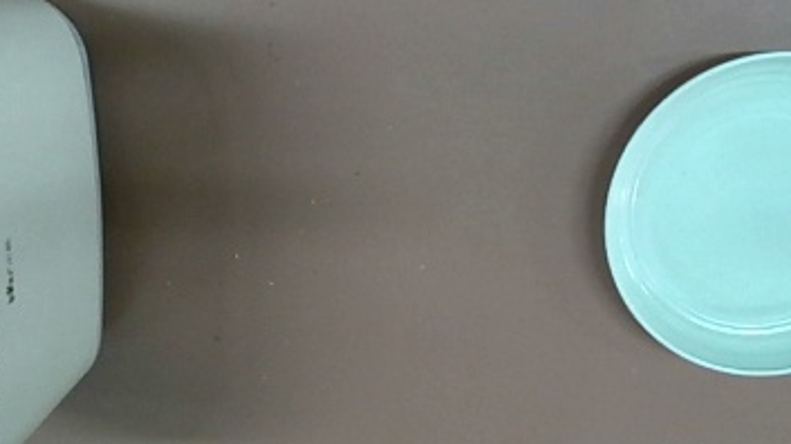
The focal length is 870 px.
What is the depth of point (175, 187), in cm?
52.9
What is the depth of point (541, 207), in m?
0.531
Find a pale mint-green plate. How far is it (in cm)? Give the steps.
Location: (776, 196)
Endpoints: (774, 52), (774, 373)
Size in the image = 373 − 52 = 321 px
True size ≈ 19.8 cm
Depth = focal length × true size ÷ size in the image = 870 × 19.8 ÷ 321 = 53.7 cm
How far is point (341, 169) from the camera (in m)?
0.526
